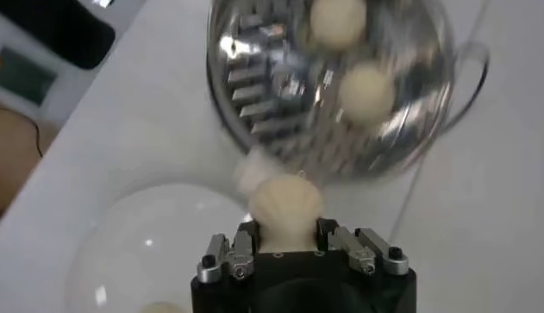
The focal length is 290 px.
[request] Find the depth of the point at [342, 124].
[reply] It's roughly 37.0 cm from the lens.
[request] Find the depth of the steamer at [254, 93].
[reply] It's roughly 35.9 cm from the lens.
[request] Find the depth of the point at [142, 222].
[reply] It's roughly 44.4 cm from the lens.
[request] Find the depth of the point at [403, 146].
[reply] It's roughly 33.0 cm from the lens.
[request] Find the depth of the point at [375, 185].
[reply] It's roughly 54.9 cm from the lens.
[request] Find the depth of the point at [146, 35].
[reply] It's roughly 48.1 cm from the lens.
